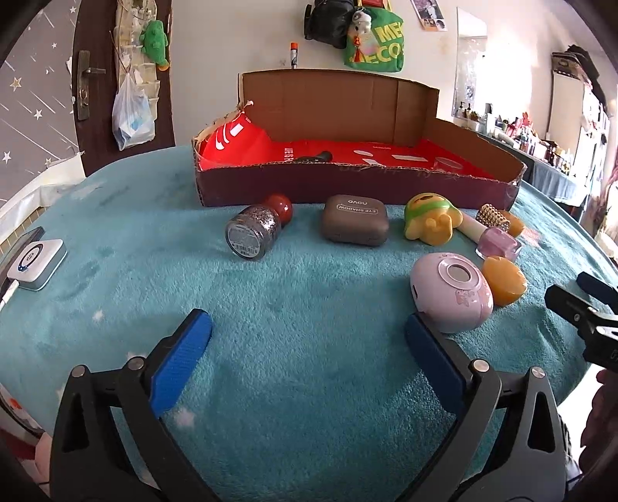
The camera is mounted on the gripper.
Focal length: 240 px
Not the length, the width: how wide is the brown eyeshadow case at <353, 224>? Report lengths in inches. Around 1.8 inches.
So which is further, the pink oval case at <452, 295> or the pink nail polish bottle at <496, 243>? The pink nail polish bottle.
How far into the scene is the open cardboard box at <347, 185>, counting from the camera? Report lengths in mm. Around 191 millimetres.
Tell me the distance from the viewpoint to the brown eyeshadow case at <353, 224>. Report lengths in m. Around 0.155 metres.
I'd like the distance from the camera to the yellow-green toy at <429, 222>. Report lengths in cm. Around 14.7 centimetres.
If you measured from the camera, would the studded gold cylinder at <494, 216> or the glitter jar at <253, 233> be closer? The glitter jar.
